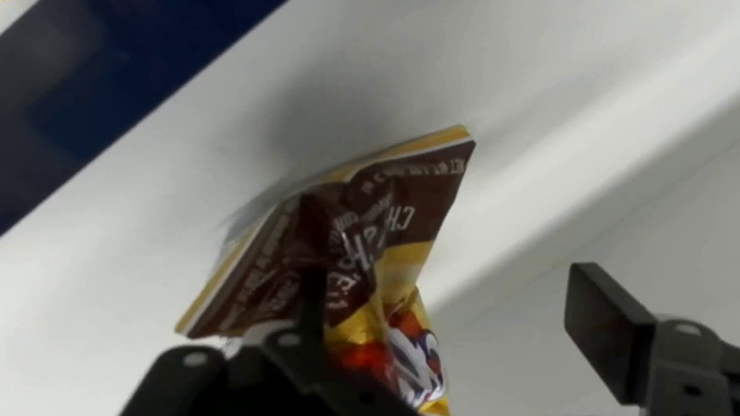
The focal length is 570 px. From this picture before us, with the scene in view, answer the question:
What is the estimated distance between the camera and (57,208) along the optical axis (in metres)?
0.150

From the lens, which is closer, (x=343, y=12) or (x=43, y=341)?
(x=343, y=12)

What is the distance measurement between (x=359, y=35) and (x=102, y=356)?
15.4 cm

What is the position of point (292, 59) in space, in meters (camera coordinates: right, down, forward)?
(-0.021, -0.039, 0.153)

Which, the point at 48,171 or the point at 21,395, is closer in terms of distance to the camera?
the point at 48,171

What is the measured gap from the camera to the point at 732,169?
2.052ft

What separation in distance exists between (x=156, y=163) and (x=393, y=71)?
2.96 inches

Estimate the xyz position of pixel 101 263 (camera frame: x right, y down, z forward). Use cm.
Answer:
(-8.4, 1.7, 17.4)

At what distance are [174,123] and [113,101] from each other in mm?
17

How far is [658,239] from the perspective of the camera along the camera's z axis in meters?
0.655

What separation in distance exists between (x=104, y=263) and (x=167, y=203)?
30mm

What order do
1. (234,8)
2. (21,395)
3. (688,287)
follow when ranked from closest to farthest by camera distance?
(234,8) → (21,395) → (688,287)

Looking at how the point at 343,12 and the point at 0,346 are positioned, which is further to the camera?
the point at 0,346

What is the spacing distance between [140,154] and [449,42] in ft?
0.322

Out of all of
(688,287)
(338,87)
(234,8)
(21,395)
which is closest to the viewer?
(234,8)

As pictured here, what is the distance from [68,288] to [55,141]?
0.049m

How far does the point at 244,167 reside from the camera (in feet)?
0.571

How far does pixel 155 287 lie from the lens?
0.197 metres

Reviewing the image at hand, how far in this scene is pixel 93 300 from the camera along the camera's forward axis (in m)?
0.185

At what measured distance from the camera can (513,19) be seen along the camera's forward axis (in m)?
0.191

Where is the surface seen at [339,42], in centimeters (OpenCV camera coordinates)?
(-0.8, -4.5, 15.6)

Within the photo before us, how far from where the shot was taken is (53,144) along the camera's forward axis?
0.153m

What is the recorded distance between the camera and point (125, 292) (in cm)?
19.1
